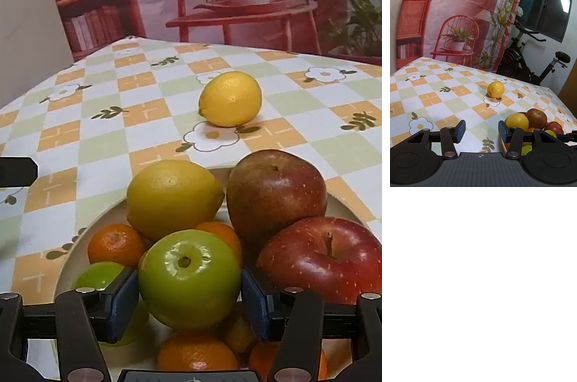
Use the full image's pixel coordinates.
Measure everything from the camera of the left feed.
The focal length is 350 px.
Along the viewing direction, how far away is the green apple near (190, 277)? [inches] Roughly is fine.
5 inches.

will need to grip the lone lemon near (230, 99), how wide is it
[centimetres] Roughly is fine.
6 centimetres, roughly.

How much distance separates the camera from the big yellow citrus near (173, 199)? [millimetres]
The big yellow citrus near (173, 199) sits about 212 millimetres away.

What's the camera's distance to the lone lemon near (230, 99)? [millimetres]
It's roughly 323 millimetres from the lens.

